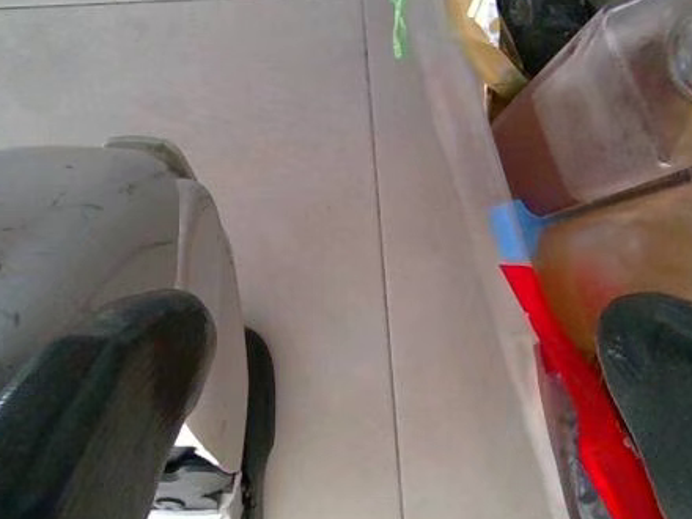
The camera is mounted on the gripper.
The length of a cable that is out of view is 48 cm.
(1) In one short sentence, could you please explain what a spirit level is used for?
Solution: A spirit level is used to check whether a surface is level or upright.
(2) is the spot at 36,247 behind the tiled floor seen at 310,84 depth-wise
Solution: No
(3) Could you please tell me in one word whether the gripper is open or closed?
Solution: Open
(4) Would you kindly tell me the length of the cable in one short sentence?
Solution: The cable is 48 cm long.
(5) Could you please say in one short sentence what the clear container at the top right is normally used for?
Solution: A container like that is normally used for holding and storing things.
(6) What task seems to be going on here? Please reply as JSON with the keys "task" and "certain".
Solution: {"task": "possibly picking up or sorting items from a bag or container on the right", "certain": false}
